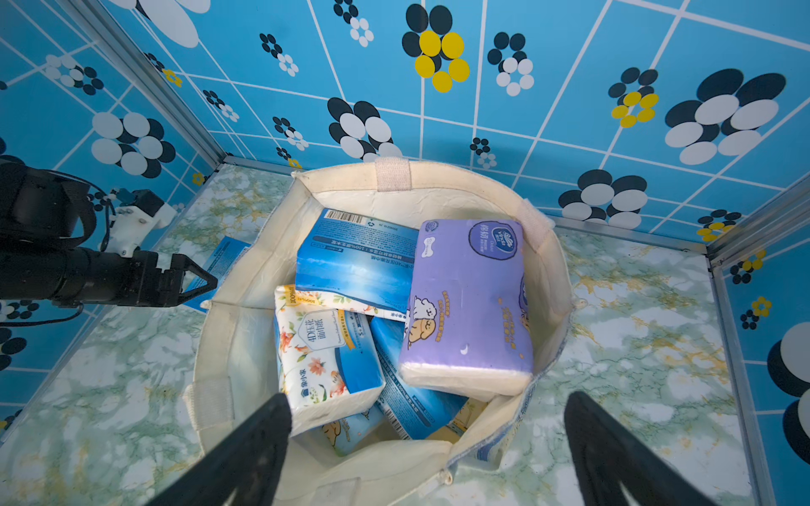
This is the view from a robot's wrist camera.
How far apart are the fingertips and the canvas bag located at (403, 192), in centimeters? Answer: 24.7 centimeters
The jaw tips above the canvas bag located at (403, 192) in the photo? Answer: no
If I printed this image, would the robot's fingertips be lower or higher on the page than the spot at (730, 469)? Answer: higher
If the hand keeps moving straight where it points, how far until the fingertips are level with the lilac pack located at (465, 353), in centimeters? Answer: 8.8 centimeters
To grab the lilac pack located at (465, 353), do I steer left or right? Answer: right
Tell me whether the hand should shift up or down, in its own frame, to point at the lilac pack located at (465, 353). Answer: down
